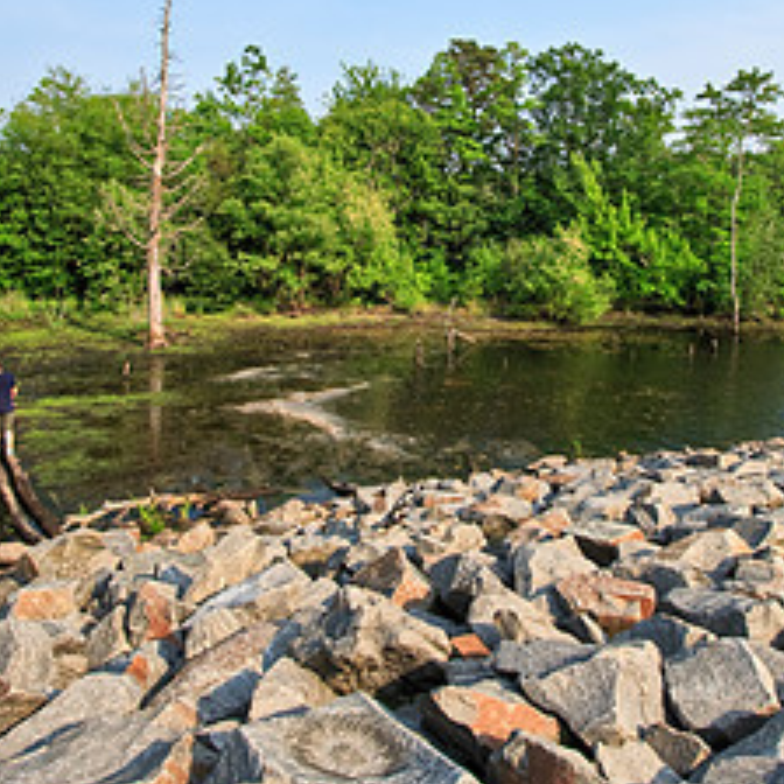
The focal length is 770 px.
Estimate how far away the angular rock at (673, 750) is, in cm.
345.5
